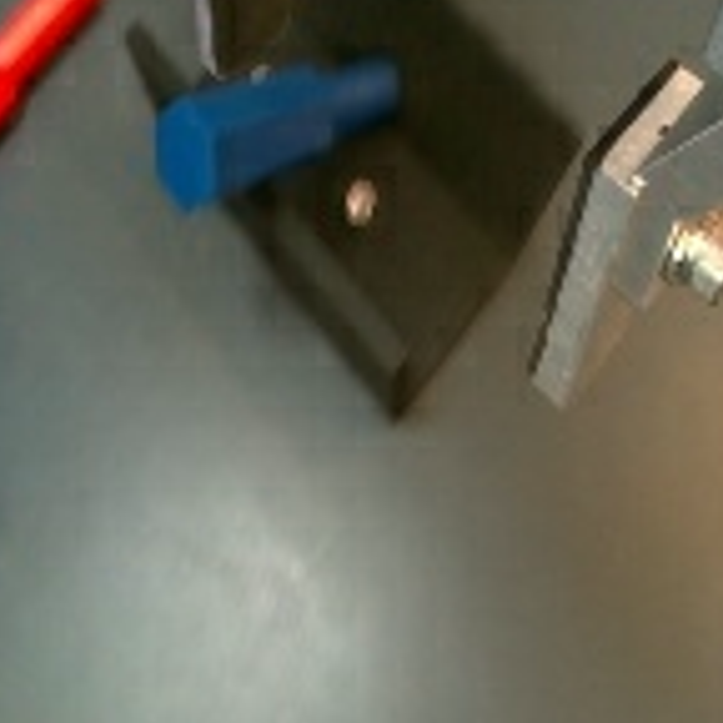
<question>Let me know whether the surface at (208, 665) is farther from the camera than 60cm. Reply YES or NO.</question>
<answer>NO</answer>
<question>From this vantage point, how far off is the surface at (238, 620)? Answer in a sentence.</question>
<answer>Its depth is about 25cm.</answer>
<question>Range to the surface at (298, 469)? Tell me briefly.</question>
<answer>Roughly 26cm from the viewpoint.</answer>
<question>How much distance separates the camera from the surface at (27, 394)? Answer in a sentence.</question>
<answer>I'd estimate 27cm.</answer>
